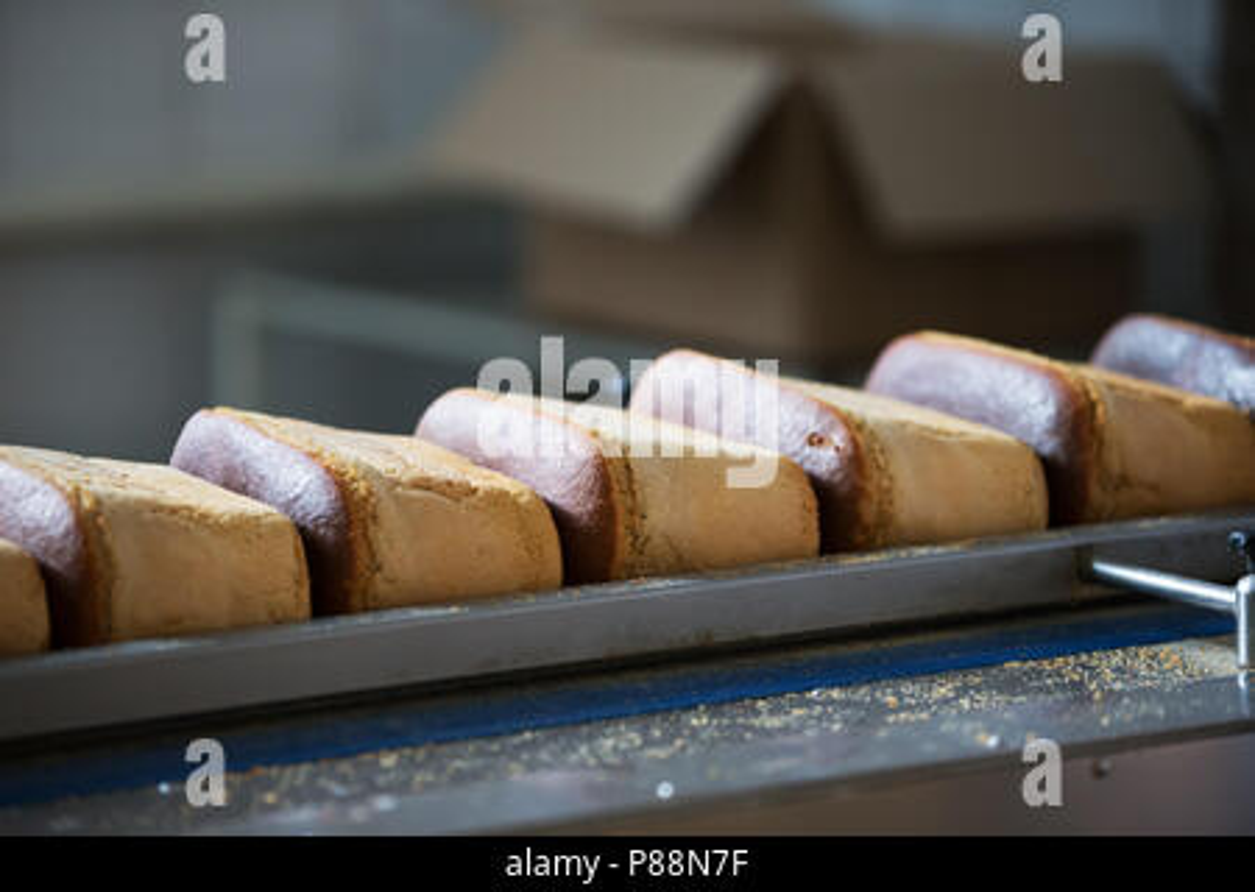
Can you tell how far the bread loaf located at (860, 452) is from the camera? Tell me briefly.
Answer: 1.27 metres.
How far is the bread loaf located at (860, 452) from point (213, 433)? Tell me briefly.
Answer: Roughly 0.27 metres.
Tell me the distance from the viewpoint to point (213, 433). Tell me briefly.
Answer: About 1.25 metres.
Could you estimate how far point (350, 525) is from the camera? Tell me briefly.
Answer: Looks like 1.18 metres.
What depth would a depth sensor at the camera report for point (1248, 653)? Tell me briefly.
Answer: Point (1248, 653) sits about 1.22 metres away.
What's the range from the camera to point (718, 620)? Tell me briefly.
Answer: About 1.23 metres from the camera.
